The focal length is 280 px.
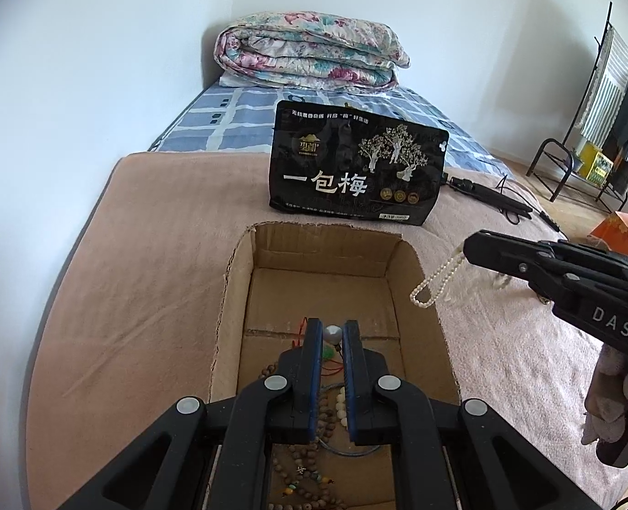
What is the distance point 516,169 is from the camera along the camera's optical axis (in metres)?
1.634

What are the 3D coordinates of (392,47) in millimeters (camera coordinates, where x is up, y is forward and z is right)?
(769, 809, 276)

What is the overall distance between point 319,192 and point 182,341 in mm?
245

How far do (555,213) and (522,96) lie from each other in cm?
88.0

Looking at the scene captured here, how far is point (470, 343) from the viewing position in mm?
273

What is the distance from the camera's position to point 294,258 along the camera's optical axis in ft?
0.991

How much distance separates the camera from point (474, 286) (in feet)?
1.104

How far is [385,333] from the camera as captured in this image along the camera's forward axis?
269 millimetres

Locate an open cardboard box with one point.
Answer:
(238,315)

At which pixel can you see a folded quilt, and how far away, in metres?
(311, 56), 0.856 metres

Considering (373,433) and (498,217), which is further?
(498,217)

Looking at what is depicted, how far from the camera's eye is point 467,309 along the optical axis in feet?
1.012

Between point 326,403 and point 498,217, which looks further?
point 498,217

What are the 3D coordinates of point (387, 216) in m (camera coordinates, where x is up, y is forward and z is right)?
(0.055, 0.388, 0.103)

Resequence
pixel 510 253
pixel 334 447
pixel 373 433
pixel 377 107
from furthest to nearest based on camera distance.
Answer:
pixel 377 107, pixel 334 447, pixel 510 253, pixel 373 433

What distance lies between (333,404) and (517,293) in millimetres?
314

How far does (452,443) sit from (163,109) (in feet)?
2.596

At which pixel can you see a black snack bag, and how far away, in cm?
[355,175], 36.2 cm

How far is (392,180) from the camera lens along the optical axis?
0.366m

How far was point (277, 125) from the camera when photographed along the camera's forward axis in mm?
322
